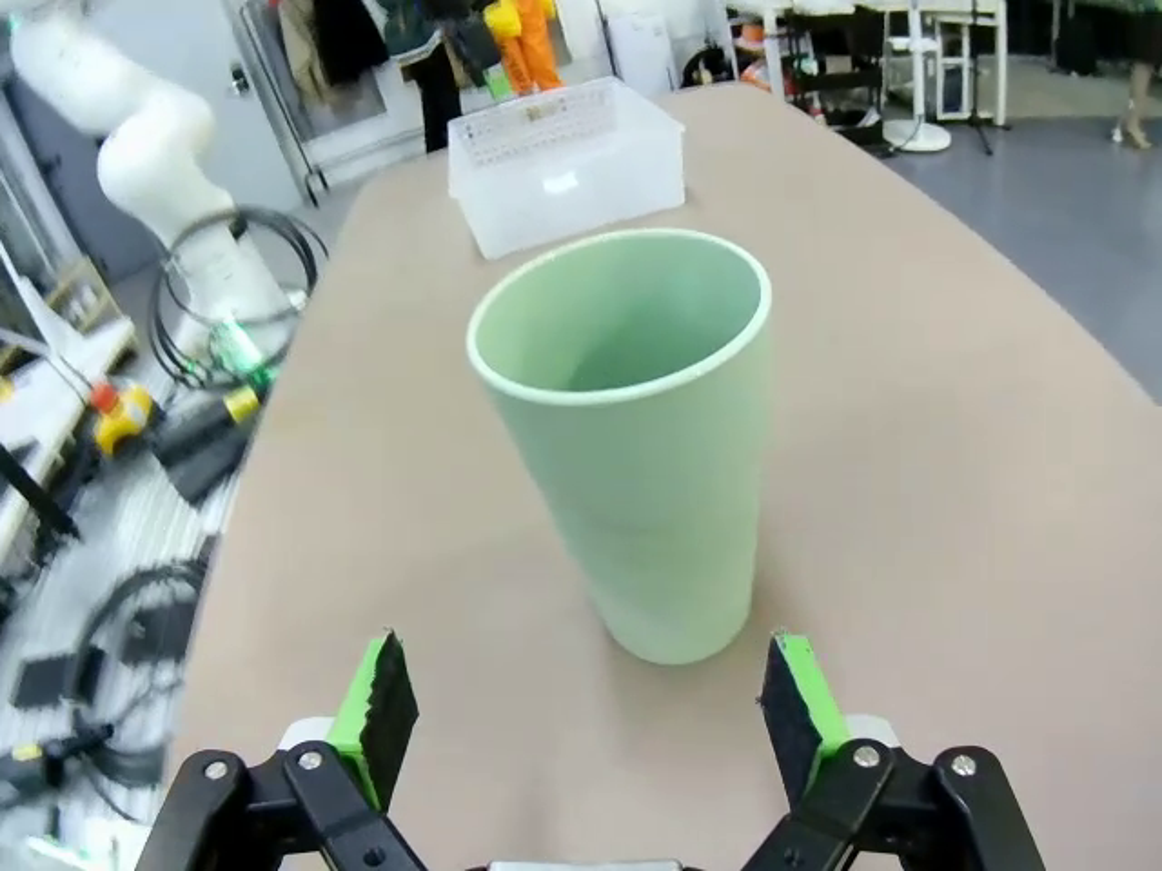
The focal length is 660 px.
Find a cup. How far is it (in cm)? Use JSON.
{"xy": [636, 456], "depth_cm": 16.8}
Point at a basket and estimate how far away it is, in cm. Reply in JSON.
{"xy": [565, 173], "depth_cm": 51.3}
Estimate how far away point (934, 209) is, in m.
0.489
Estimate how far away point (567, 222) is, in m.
0.554
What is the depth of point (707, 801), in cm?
22.6
